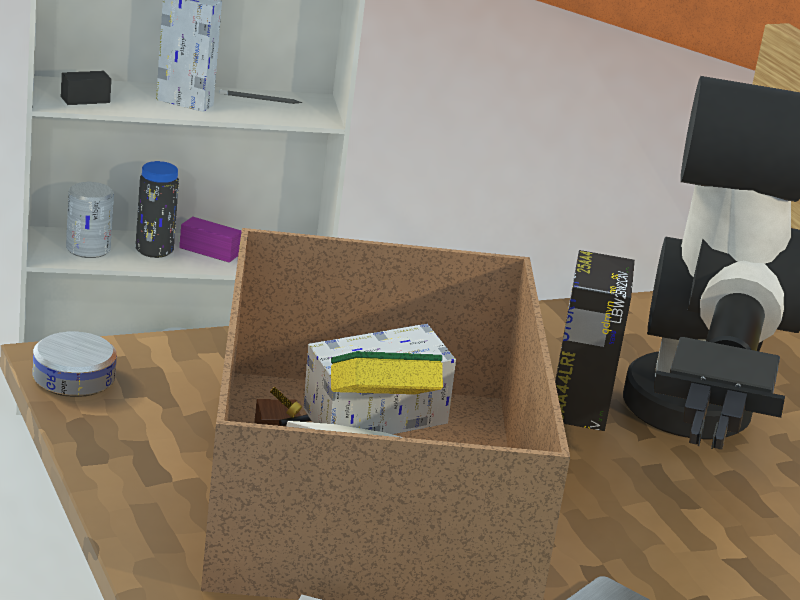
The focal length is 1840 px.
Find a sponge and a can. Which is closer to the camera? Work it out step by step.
Sponge: pixel (386, 373), depth ≈ 165.6 cm
Can: pixel (74, 364), depth ≈ 187.0 cm
Comparison: 165.6 < 187.0
Closer to the camera: sponge
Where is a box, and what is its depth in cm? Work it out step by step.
Position in the image: (593, 338)
Endpoints: (577, 425), (608, 255)
Size in pixels = √((608 − 577)² + (425 − 255)²) = 173 px
Actual size ≈ 18.4 cm
Distance = focal length × actual size / size in pixels = 1840 × 18.4 / 173 = 195.7 cm
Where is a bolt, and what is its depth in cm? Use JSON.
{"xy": [287, 403], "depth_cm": 179.9}
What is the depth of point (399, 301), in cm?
192.8
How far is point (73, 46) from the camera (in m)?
3.02
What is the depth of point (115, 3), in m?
2.99
